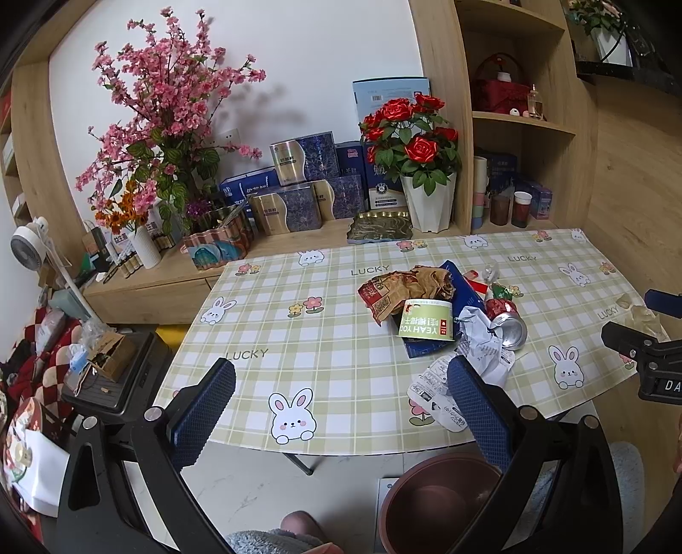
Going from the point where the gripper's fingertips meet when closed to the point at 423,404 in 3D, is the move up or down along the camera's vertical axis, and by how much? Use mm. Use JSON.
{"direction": "down", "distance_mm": 143}

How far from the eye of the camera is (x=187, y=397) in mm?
77

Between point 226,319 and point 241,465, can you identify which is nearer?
point 226,319

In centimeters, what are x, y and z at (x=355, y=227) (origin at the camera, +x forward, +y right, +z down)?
(88.4, 5.5, -19.1)

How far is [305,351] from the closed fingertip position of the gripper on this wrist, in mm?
354

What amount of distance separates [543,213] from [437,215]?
47.7 centimetres

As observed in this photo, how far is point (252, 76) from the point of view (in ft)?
1.994

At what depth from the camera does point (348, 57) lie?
70.3cm

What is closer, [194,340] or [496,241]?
[194,340]

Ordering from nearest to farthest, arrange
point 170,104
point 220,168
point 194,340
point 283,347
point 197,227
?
point 283,347
point 194,340
point 170,104
point 197,227
point 220,168

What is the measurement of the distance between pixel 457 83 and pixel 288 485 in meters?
1.281

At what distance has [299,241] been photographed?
2.893ft

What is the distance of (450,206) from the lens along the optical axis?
72.4cm

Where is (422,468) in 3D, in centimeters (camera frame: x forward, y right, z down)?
(38.5, 15.7, 35.0)

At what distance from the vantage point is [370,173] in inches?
35.44

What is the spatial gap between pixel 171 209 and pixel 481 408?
1.222 m

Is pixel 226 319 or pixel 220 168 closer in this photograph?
pixel 226 319

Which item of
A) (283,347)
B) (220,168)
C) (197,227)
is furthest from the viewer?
(220,168)

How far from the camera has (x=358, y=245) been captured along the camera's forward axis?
2.611ft

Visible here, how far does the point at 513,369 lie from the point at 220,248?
34.15 inches

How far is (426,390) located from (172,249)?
4.098ft

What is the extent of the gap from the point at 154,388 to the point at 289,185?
0.949 metres

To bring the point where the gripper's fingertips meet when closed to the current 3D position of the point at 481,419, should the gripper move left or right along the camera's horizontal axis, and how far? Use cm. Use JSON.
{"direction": "right", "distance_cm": 5.2}

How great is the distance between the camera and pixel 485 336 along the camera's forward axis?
0.323 m

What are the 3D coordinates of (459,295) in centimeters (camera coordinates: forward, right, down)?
(39.9, 19.8, 2.1)

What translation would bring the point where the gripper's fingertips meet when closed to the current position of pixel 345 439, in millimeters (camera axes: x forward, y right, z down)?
(194, 10, 186)

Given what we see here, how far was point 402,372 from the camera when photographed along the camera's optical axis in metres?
0.399
